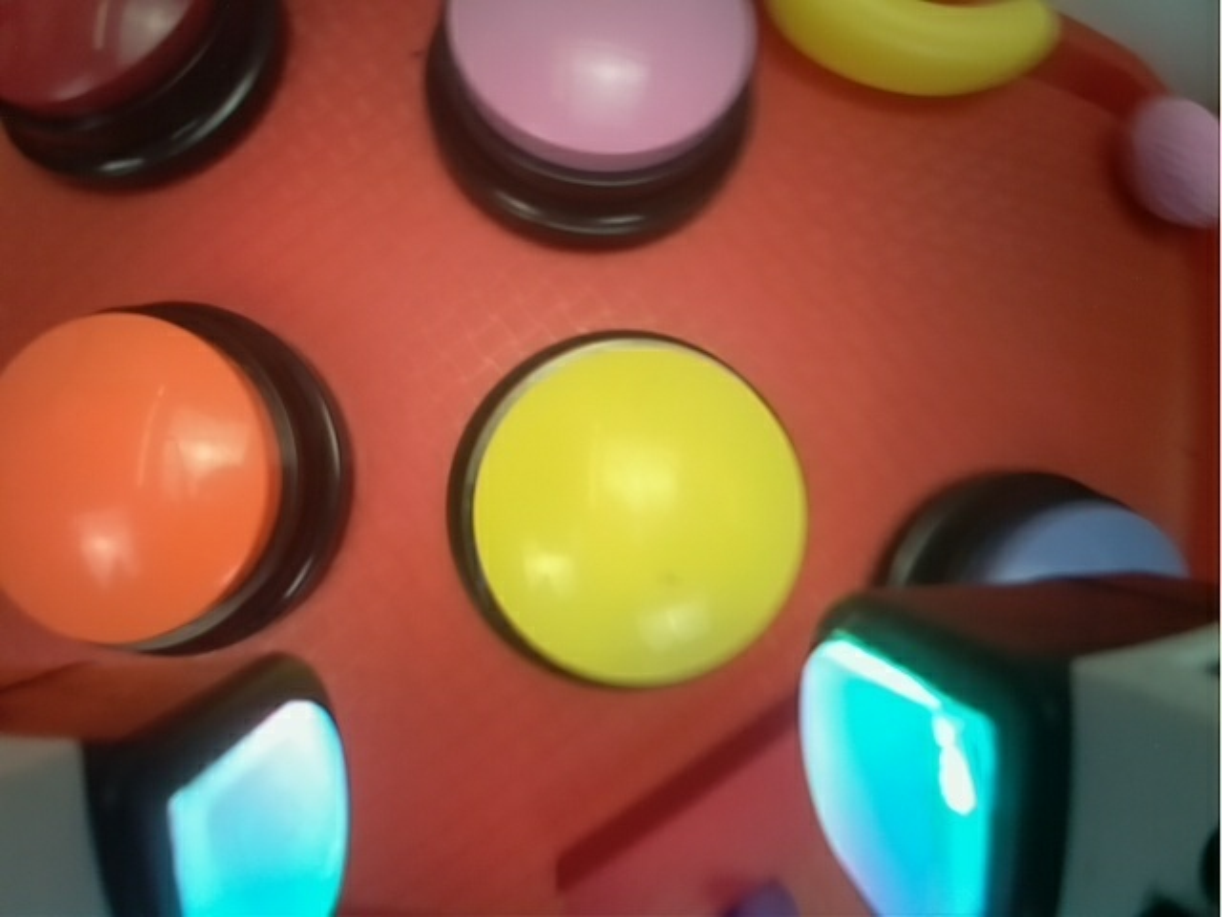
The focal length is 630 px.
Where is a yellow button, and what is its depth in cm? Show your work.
Position in the image: (636, 505)
Edge pixels: (449, 510), (806, 510)
Span in pixels = 806 - 449 = 357 px
Physical span ~ 7.9 cm
Distance from the camera = focal length * physical span / span in pixels = 630 * 7.9 / 357 = 13.9 cm
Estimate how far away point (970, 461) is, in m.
0.174
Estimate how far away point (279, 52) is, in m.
0.166
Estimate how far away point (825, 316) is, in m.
0.173
